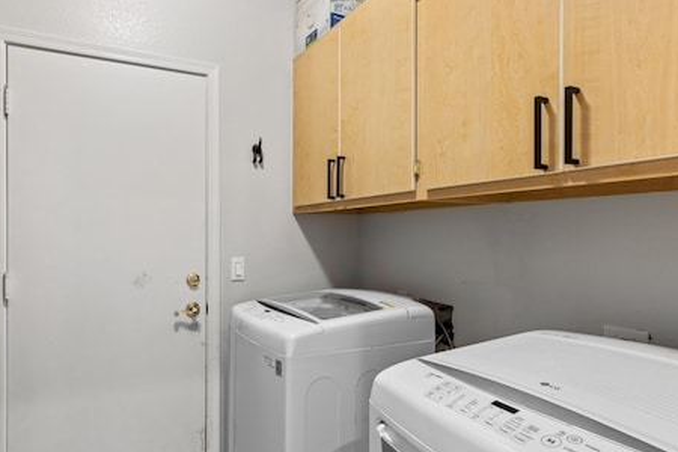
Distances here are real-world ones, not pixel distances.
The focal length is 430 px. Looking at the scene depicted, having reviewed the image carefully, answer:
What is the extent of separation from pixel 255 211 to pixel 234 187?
0.16m

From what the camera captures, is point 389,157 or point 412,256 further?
point 412,256

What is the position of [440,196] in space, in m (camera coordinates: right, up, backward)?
(0.30, 0.09, -1.34)

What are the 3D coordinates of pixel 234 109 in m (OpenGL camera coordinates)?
(-0.52, 0.57, -2.08)

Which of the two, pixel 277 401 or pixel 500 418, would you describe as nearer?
pixel 500 418

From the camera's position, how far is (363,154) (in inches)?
65.2

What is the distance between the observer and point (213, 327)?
1.98 meters

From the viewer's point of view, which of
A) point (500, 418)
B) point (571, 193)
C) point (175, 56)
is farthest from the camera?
point (175, 56)

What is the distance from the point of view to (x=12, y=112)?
1.60 m

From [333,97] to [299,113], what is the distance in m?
0.35

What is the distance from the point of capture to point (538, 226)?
1524 millimetres

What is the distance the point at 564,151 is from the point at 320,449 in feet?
3.63

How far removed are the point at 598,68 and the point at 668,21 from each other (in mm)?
124

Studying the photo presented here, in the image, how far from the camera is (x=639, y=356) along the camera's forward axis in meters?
1.00

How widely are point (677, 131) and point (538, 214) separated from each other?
0.70m

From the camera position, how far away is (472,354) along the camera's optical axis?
3.36ft

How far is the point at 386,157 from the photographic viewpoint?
5.04 feet

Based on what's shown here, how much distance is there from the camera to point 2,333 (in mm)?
1548

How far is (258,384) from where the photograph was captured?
5.00 feet

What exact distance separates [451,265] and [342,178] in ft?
1.93

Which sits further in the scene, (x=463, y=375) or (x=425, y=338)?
(x=425, y=338)

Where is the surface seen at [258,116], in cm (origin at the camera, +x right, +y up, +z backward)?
(-41, 55, -214)

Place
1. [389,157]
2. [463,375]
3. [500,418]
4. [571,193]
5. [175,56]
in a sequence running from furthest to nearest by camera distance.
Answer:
[175,56], [389,157], [571,193], [463,375], [500,418]
